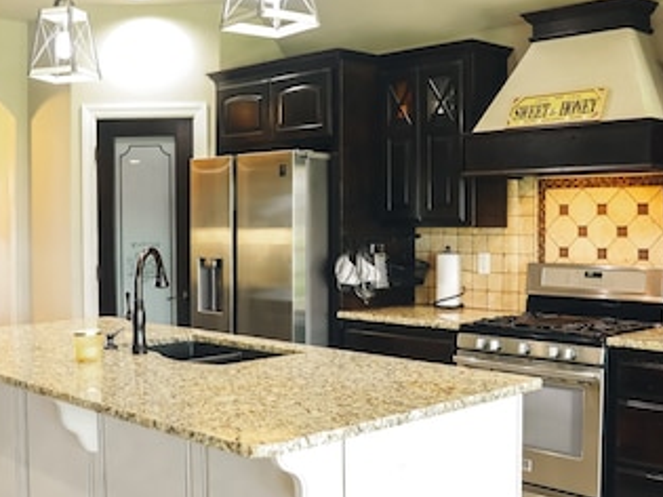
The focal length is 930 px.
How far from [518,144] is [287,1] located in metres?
2.05

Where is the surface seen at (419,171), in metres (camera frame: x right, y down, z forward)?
(0.48, -0.42, 5.08)

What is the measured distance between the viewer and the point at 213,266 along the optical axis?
5495 millimetres

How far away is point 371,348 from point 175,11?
252cm

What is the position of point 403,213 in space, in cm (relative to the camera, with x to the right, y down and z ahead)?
(40, -19, 518)

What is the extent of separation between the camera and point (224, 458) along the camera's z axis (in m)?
2.65

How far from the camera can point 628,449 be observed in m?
3.93

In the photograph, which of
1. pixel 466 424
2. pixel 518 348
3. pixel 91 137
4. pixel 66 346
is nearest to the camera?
pixel 466 424

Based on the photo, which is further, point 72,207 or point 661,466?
point 72,207

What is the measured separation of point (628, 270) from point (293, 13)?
247 centimetres

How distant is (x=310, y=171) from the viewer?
16.7ft

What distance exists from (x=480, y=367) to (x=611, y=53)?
157cm

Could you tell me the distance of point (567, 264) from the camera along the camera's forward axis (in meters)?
4.76

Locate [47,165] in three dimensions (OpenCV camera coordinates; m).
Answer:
(-1.90, -0.56, 6.12)

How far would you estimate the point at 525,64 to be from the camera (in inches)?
183

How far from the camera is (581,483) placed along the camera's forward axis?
4.01 meters

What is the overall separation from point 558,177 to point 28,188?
3576 millimetres

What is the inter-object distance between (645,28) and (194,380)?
2847mm

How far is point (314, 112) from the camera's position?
16.9 feet

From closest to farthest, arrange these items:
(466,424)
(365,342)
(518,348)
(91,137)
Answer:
(466,424) < (518,348) < (365,342) < (91,137)

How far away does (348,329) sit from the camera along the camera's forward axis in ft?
16.7

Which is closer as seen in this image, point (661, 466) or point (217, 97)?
point (661, 466)
